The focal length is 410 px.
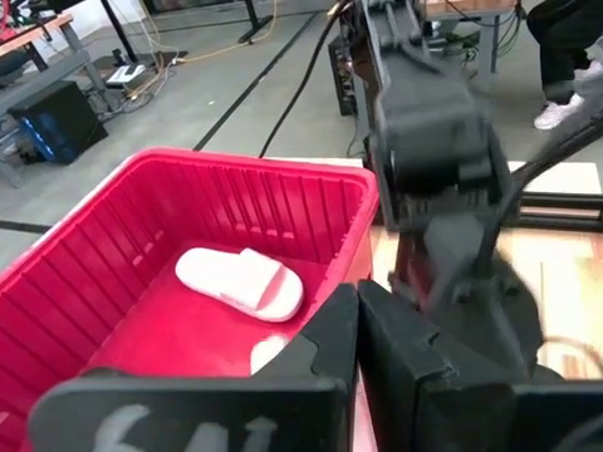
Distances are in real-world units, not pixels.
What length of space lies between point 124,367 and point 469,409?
0.70 metres

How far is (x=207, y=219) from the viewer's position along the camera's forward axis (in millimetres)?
758

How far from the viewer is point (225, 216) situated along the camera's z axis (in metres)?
0.73

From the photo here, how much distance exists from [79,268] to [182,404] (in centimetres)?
67.7

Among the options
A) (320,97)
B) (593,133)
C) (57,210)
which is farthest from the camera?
(320,97)

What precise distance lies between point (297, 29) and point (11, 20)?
248.0 centimetres

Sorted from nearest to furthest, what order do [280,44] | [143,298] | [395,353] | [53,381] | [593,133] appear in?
1. [395,353]
2. [593,133]
3. [53,381]
4. [143,298]
5. [280,44]

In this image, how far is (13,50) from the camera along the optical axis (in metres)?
3.04

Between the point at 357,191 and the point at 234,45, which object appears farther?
the point at 234,45

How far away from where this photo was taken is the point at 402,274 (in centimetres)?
29.1

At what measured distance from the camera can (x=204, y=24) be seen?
16.837 ft

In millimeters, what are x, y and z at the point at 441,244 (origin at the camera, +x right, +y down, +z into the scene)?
(75, 10, 213)

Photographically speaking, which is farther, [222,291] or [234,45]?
[234,45]

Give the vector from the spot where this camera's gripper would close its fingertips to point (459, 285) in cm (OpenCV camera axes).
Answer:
(6.4, 1.0, 9.3)

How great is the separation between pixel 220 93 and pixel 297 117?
0.98m

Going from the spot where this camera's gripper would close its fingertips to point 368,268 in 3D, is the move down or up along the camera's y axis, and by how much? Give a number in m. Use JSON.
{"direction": "down", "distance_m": 0.040}

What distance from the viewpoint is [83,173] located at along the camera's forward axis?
2993mm

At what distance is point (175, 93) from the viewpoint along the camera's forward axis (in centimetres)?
373.5

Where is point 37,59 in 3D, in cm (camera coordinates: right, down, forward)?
(-210.8, -133.0, 334.4)

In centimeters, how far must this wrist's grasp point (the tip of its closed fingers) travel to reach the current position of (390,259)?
60.9

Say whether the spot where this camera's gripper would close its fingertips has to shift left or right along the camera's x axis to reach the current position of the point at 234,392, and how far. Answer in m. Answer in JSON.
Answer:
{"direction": "left", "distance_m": 0.021}

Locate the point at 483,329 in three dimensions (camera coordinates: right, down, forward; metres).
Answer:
(0.092, 0.052, 0.199)

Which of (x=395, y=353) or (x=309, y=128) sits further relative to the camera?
(x=309, y=128)

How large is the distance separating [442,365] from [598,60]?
9.244 feet

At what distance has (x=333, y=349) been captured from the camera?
6.7 cm

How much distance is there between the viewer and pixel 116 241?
2.238 feet

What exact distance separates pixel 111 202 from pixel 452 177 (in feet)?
1.88
